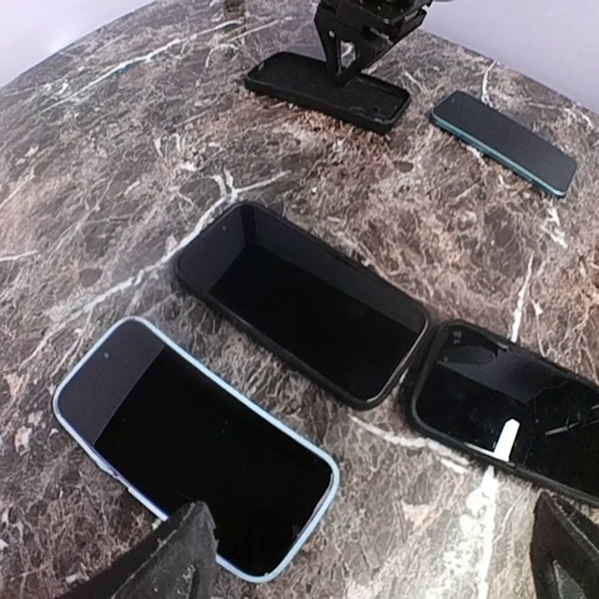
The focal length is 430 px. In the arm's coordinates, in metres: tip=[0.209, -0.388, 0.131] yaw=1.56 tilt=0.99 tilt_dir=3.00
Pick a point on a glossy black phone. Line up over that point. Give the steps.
Glossy black phone: at (489, 398)
Going straight down, the gripper lands at: (329, 536)
Error right in the picture ≈ 0.087 m
Error up in the picture ≈ 0.072 m
Picture right, in the arm's axes = (cos(yaw), sin(yaw)) = (cos(1.56), sin(1.56)) = (0.011, 1.000)
Picture up, in the arm's axes = (-sin(yaw), cos(yaw)) = (-1.000, 0.011)
Move = error right * picture right + error up * picture up = 0.087 * (0.011, 1.000) + 0.072 * (-1.000, 0.011) = (-0.071, 0.088) m
Goal = tip + move = (0.209, -0.388) + (-0.071, 0.088) = (0.138, -0.300) m
Distance to move = sqrt((-0.071)^2 + 0.088^2) = 0.113 m
Already lined up (within 0.02 m)? 0.113 >= 0.02, so no
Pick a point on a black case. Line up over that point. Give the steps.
Black case: at (240, 323)
Going straight down, the gripper lands at: (329, 536)
Error right in the picture ≈ -0.053 m
Error up in the picture ≈ 0.111 m
Picture right, in the arm's axes = (cos(yaw), sin(yaw)) = (cos(1.56), sin(1.56)) = (0.011, 1.000)
Picture up, in the arm's axes = (-sin(yaw), cos(yaw)) = (-1.000, 0.011)
Move = error right * picture right + error up * picture up = -0.053 * (0.011, 1.000) + 0.111 * (-1.000, 0.011) = (-0.112, -0.052) m
Goal = tip + move = (0.209, -0.388) + (-0.112, -0.052) = (0.097, -0.440) m
Distance to move = sqrt((-0.112)^2 + (-0.052)^2) = 0.123 m
Already lined up (within 0.02 m)? 0.123 >= 0.02, so no
